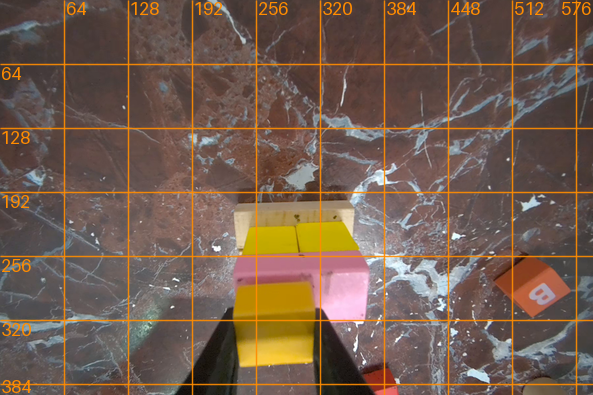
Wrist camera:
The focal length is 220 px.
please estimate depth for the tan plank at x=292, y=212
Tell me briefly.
Approximately 0.138 m.
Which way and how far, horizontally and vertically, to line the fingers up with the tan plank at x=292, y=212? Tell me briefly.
The offset is 0.010 m right and 0.017 m up.
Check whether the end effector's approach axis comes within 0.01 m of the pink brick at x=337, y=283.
nope
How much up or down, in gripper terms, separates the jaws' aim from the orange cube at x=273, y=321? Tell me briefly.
Just 0.012 m up.
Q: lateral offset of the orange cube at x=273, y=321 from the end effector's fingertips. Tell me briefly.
From here, 0.001 m left.
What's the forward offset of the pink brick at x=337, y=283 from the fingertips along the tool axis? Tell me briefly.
About 0.010 m.
